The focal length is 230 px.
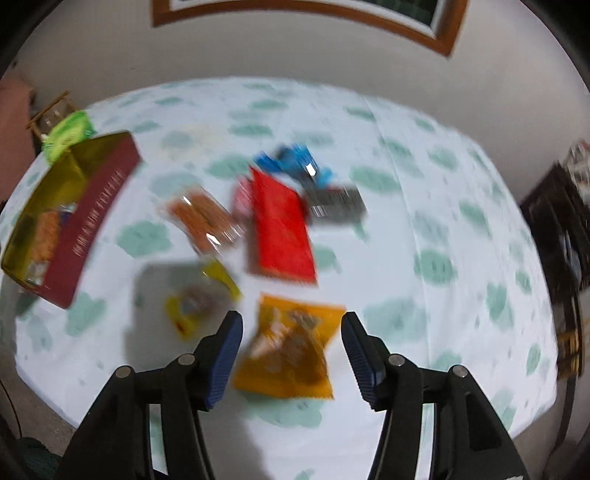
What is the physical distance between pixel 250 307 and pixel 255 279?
0.080 ft

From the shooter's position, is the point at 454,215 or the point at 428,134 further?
the point at 428,134

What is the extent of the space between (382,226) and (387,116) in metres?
0.319

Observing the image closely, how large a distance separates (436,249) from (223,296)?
0.233 m

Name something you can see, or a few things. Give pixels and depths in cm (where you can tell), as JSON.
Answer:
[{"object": "clear orange pack", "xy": [203, 222]}, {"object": "orange snack bag", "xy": [291, 351], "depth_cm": 14.6}, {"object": "yellow pack", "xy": [199, 303], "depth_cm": 15.1}, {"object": "red pack", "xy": [280, 225], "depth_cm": 17.5}]

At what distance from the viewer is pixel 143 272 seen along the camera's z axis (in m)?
0.180

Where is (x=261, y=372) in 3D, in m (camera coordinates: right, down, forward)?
(-0.020, 0.079, 0.139)

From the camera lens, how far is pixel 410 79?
2.278ft

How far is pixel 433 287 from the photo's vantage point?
201 mm

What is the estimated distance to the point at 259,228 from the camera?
171 millimetres

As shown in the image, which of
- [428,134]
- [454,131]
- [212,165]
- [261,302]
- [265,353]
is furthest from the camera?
[454,131]

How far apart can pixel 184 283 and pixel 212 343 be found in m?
0.117

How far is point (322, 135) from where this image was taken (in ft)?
0.996

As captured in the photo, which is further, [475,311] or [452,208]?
[452,208]

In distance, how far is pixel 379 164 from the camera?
28.6 centimetres

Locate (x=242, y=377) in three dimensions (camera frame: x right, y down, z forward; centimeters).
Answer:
(-3.3, 8.3, 13.6)

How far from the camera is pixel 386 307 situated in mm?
187

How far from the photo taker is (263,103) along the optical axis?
1.133 ft
